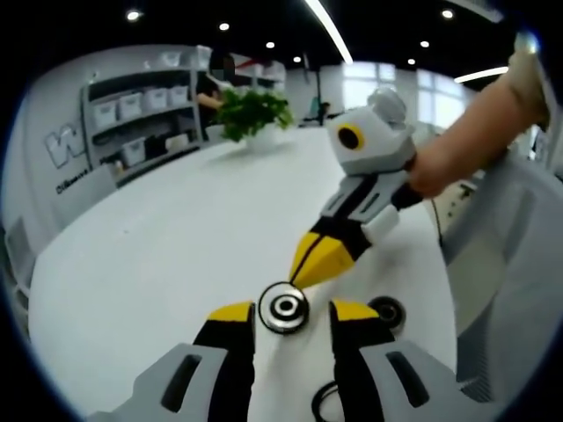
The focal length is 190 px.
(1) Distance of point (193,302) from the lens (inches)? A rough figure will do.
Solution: 7
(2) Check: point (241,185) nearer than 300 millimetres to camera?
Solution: no
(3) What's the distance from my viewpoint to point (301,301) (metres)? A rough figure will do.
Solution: 0.16
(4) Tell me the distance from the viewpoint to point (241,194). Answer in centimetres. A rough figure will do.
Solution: 41
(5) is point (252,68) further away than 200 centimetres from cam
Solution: yes
